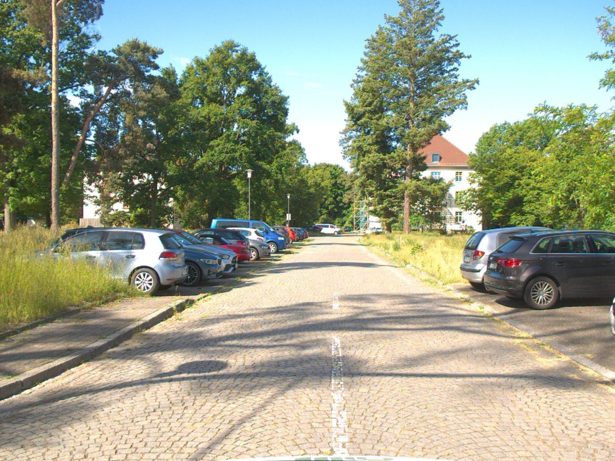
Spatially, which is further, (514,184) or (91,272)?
(514,184)

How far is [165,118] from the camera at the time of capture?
2877 inches

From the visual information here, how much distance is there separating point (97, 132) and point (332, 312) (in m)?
56.2

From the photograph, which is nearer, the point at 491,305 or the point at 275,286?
the point at 491,305

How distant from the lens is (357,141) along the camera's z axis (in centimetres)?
7845

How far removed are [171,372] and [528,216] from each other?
78352 millimetres

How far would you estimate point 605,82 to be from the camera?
1700 centimetres

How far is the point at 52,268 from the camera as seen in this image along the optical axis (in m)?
11.0

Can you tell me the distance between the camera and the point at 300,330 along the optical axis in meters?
9.40

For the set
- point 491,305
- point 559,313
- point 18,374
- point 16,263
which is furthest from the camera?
point 491,305

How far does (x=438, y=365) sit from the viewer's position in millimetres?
7044

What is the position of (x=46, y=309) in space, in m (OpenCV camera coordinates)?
(-4.09, 1.19, 9.77)

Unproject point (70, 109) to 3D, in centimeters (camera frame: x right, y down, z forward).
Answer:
(-2553, -1243, 6709)

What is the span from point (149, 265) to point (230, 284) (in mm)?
3832

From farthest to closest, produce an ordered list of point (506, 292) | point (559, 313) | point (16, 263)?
point (506, 292)
point (559, 313)
point (16, 263)

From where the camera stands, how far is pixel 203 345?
8449mm

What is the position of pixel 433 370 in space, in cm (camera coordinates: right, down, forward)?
(139, 148, 686)

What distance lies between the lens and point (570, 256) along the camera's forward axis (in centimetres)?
1187

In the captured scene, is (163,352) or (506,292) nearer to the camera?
(163,352)

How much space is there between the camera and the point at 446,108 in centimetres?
7223

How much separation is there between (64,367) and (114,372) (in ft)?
1.77

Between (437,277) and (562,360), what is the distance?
1129 centimetres

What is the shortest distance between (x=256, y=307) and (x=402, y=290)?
460cm
